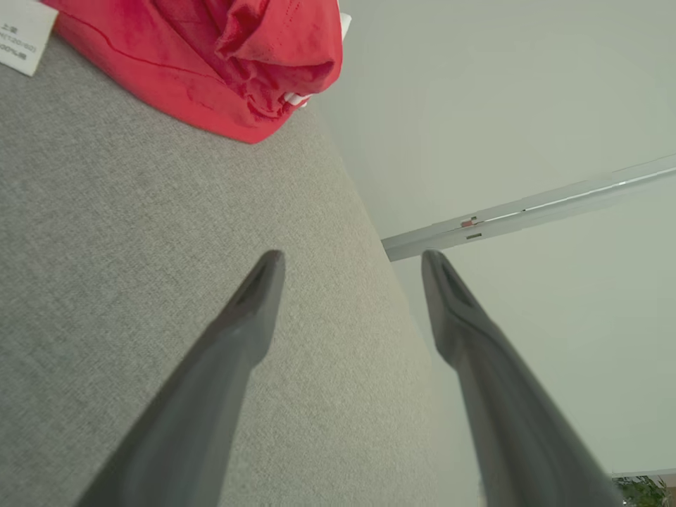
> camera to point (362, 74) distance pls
676 millimetres
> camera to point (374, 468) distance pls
308 millimetres
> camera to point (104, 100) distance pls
166 millimetres
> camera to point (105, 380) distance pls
146 millimetres
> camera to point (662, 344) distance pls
859 millimetres
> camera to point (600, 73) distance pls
585 millimetres
